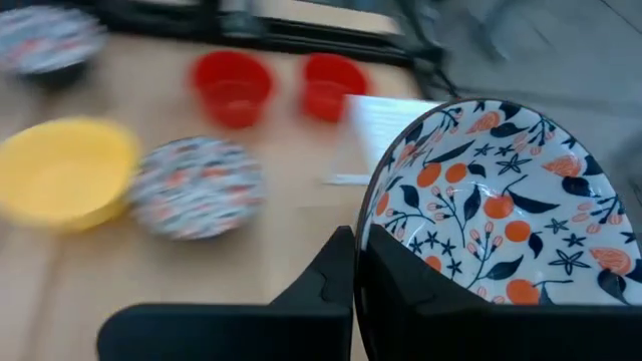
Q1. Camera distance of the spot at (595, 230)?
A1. 147 mm.

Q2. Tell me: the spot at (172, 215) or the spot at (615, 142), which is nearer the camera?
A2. The spot at (172, 215).

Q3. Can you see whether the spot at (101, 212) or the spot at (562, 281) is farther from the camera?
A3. The spot at (101, 212).

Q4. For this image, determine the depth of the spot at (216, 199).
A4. 344 mm.

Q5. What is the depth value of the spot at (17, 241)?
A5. 297 mm.

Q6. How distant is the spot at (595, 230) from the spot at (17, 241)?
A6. 435 mm.

